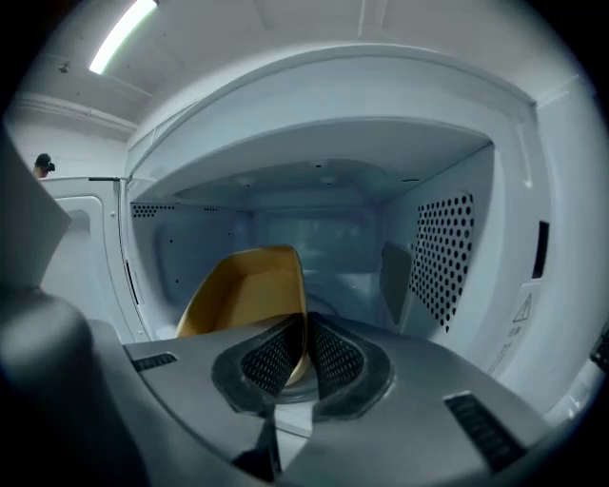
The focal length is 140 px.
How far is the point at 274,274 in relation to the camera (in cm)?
19.7

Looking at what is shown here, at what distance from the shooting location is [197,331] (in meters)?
0.12

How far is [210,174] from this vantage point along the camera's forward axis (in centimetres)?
8.8

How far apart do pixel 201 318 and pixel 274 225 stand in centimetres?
24.0

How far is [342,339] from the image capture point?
2.67 inches

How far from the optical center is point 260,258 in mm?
200

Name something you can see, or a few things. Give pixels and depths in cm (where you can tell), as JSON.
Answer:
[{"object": "yellow food container", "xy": [246, 297], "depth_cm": 17.1}, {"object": "microwave", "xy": [455, 250]}]

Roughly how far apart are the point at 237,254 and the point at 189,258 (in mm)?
92

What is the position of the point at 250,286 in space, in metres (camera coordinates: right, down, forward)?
(-0.075, 0.061, 0.186)

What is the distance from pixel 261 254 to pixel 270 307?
0.08 meters

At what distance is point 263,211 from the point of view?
1.067 ft

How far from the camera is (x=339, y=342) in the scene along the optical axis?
0.227 feet

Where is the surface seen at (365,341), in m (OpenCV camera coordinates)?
(0.030, 0.050, 0.061)

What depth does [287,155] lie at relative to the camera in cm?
7.3

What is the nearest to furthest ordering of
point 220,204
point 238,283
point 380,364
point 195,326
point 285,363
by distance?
1. point 380,364
2. point 285,363
3. point 195,326
4. point 238,283
5. point 220,204

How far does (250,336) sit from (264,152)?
99 millimetres

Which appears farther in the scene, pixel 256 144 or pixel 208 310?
pixel 208 310

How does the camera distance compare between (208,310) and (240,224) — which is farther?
(240,224)
